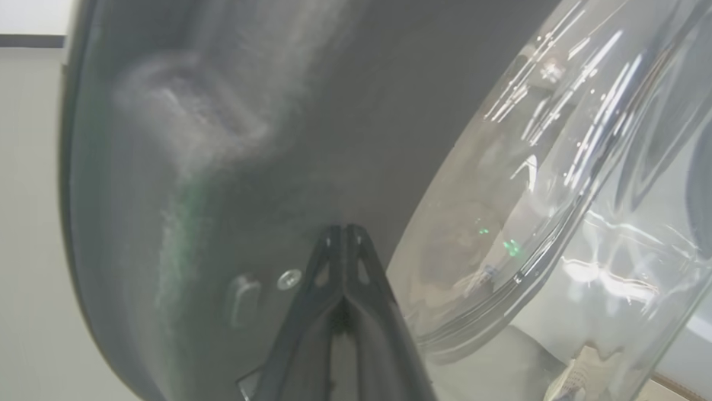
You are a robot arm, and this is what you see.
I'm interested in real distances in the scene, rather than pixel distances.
Prompt: What is the distance between the spot at x=693, y=370 and the spot at x=679, y=357, measured point to point? Roughly is fine.
Response: 1 inch

Prompt: Answer this for the image: the spot at x=20, y=106 closer to the camera than the spot at x=92, y=379? True or false?
Response: false

Prompt: Depth of the spot at x=693, y=370 from the viewer? Roughly is fine.
Response: 19 inches

Prompt: Find the distance between the spot at x=55, y=36 and the camera. Roughly is fine.
Response: 45 inches

Prompt: What is the distance between the spot at x=20, y=106 and the spot at x=55, y=22, measured point to point? Roughly is fine.
Response: 14 inches

Prompt: Estimate the distance between the camera and the spot at x=55, y=22. Roughly is fine.
Response: 44 inches

